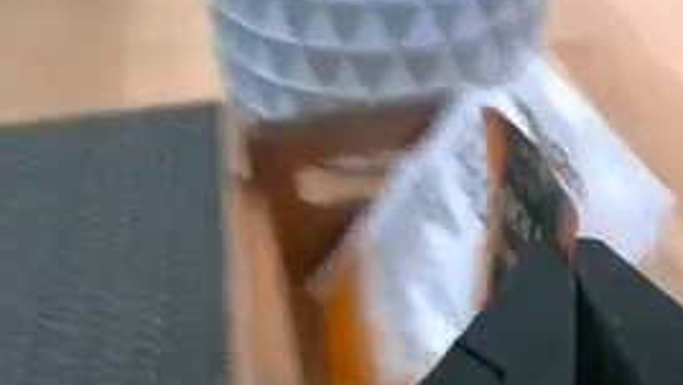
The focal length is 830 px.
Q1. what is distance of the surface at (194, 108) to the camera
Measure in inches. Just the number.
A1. 13.9

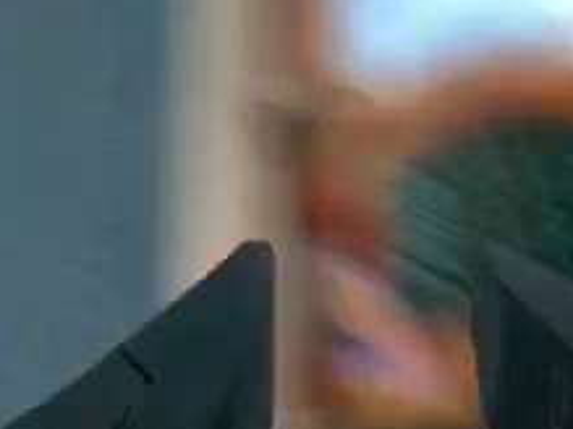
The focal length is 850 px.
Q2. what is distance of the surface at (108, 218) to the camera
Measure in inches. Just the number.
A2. 9.6

